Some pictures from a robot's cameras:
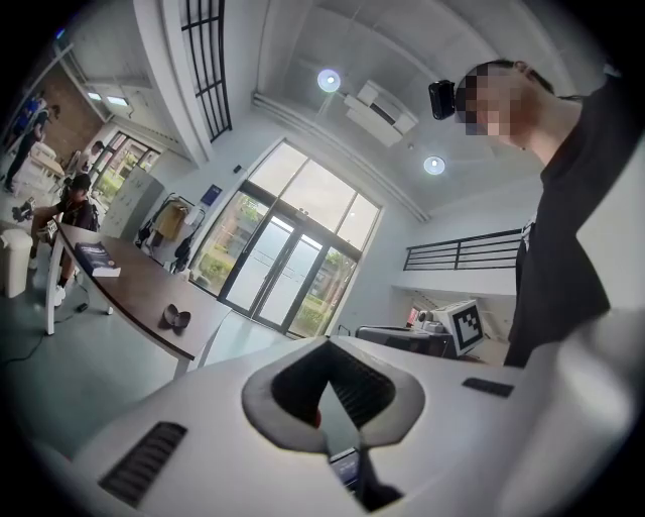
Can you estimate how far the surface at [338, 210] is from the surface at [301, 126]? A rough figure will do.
~2.5 m
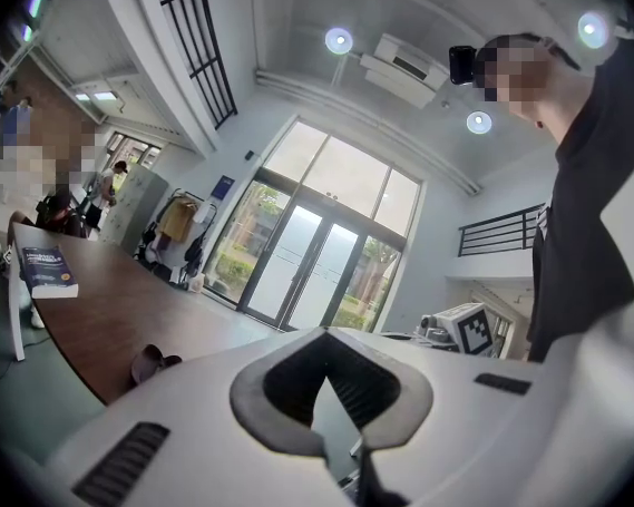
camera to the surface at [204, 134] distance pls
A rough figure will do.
~2.4 m
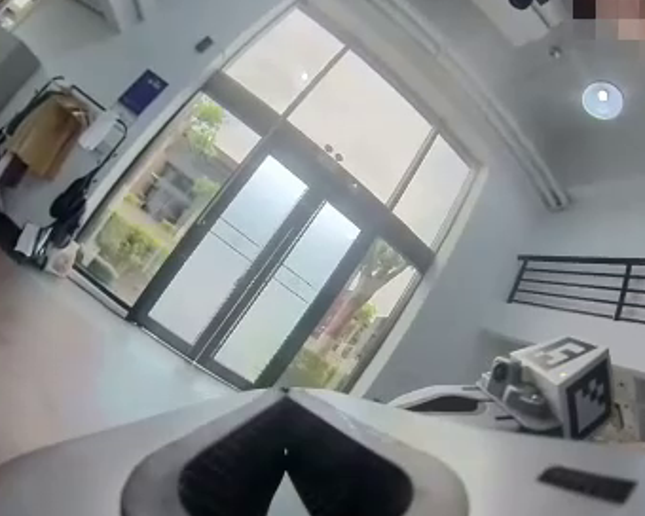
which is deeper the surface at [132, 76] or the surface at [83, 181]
the surface at [132, 76]
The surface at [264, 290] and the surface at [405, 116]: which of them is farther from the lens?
the surface at [405, 116]
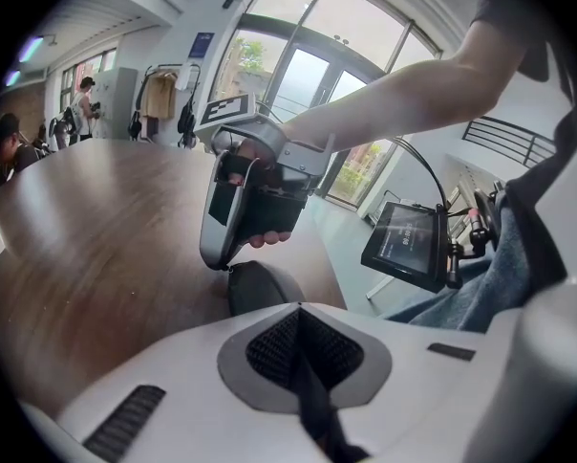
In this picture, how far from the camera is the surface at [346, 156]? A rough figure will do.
~2.6 m
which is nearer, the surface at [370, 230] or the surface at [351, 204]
the surface at [370, 230]
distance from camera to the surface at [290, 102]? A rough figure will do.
~2.0 m
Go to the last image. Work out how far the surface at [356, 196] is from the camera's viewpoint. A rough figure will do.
~3.1 m
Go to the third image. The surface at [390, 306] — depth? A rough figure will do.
~3.6 m
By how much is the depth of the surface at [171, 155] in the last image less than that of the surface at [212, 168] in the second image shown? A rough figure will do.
2.4 m
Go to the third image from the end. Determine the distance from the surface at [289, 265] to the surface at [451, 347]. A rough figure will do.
~3.1 m
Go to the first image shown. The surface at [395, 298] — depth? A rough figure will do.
~4.1 m
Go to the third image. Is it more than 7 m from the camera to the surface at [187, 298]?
no
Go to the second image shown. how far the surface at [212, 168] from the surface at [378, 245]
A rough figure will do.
~3.8 m
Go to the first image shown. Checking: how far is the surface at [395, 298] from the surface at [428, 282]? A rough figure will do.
~1.1 m
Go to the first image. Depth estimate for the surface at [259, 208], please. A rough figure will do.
~3.4 m
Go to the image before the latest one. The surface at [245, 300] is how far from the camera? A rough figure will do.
~3.0 m
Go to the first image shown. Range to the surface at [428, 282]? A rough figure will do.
~3.2 m
